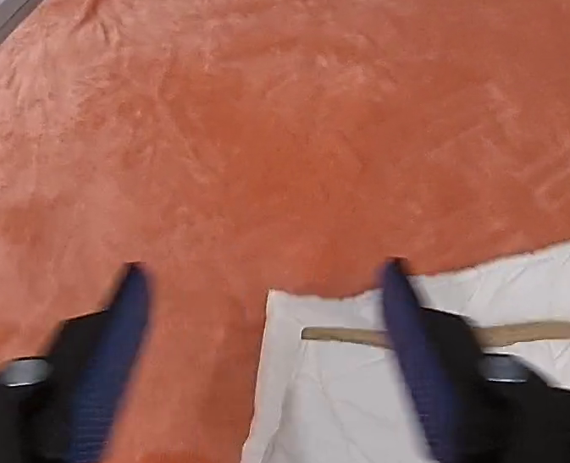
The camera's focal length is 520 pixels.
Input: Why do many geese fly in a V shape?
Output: Flying in a V helps them save energy by using the lift from the bird ahead.
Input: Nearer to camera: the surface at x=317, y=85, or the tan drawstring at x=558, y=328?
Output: the tan drawstring at x=558, y=328
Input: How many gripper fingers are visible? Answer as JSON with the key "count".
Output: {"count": 2}
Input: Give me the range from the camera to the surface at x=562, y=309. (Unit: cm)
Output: approximately 26.9 centimetres
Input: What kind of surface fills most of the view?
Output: Soft, orange, velvety fabric
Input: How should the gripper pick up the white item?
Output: Pinch an edge gently and lift
